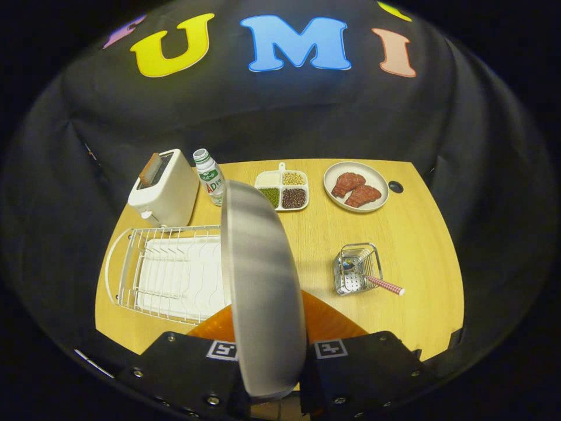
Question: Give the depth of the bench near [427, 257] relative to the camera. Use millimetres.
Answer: about 389 millimetres

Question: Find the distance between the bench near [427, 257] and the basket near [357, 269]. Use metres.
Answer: about 0.227 metres

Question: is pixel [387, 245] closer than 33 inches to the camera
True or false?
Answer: true

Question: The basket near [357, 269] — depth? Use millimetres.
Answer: about 383 millimetres

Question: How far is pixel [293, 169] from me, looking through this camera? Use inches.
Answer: about 24.4 inches

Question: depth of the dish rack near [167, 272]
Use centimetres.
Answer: about 40.8 centimetres

